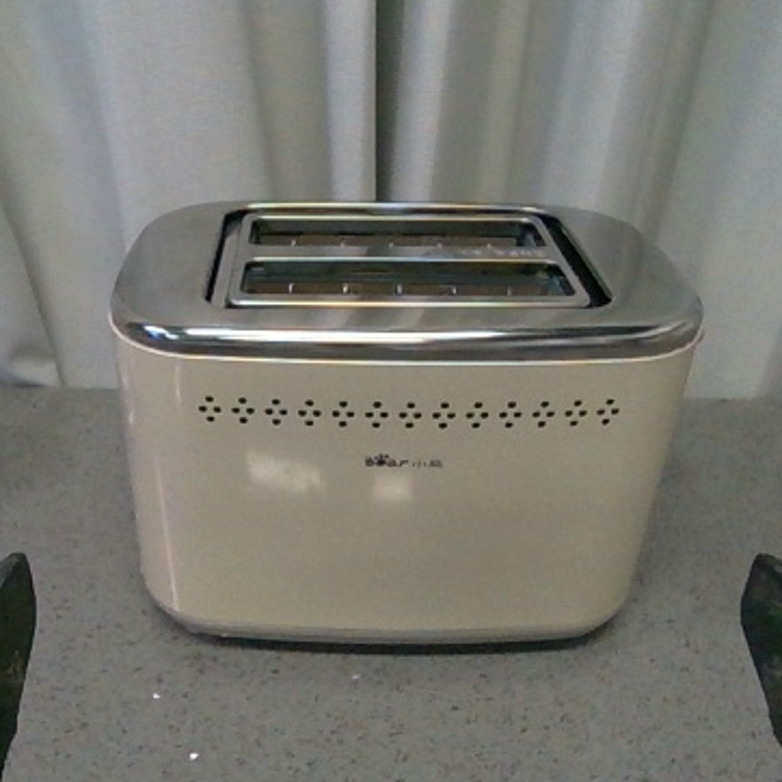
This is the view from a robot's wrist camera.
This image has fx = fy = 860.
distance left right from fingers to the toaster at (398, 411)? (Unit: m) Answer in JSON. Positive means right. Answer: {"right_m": 0.030}
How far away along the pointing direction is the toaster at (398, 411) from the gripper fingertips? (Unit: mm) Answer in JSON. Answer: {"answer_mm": 215}
